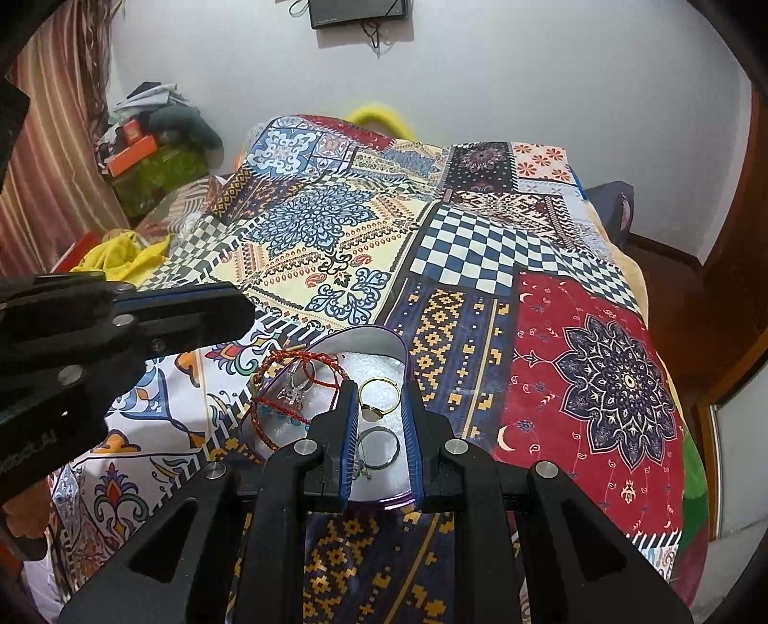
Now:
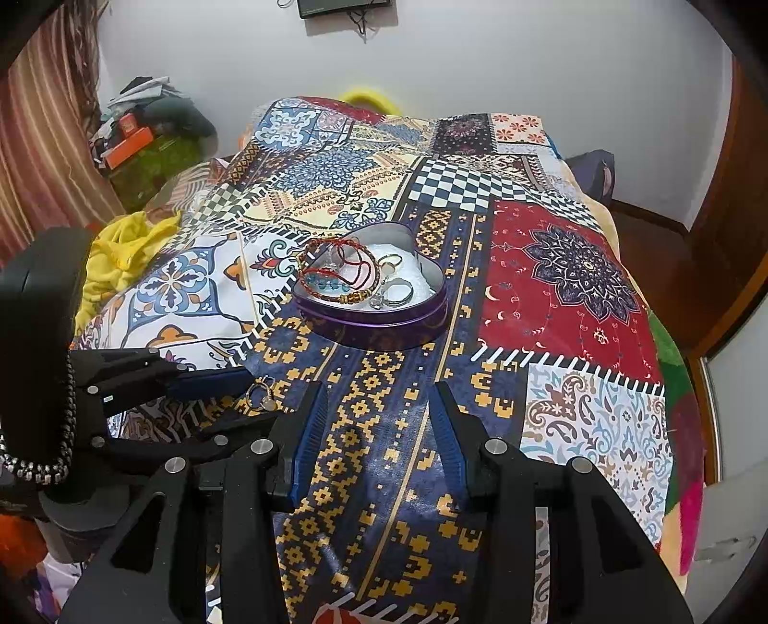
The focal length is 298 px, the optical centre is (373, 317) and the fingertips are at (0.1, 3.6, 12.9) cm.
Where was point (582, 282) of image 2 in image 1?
[621, 411]
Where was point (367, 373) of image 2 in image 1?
[332, 542]
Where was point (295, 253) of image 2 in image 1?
[261, 341]
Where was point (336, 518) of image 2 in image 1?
out of view
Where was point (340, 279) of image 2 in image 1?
[299, 420]
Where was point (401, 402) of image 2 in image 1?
[367, 588]
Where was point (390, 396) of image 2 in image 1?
[355, 579]
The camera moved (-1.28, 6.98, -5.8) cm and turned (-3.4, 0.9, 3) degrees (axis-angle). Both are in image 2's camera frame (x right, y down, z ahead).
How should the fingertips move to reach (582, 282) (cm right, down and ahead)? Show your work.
Match in image 1: (621, 411)
Lens distortion: too large to triangulate
Depth by eye ≈ 19.1 cm
Right of the camera ≈ 16.5 cm
Down from the camera ≈ -2.8 cm
From the fingertips = (right, down, depth) - fingertips = (16.5, -2.8, 19.1) - (0.1, 3.6, 12.9) = (16.4, -6.4, 6.2) cm
Between the fingers? no
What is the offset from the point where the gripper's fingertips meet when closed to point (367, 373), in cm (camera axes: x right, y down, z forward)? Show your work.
Match in image 1: (332, 542)
Lens distortion: too large to triangulate
Depth by eye ≈ 17.7 cm
Right of the camera = (x - centre x) * depth / focal length = (367 - 373) * 17.7 / 298 = -0.4 cm
Down from the camera = (y - centre y) * depth / focal length = (373 - 317) * 17.7 / 298 = 3.3 cm
From the fingertips = (right, down, depth) - fingertips = (-0.4, 3.3, 17.7) - (0.1, 3.6, 12.9) = (-0.5, -0.3, 4.8) cm
Between the fingers? no
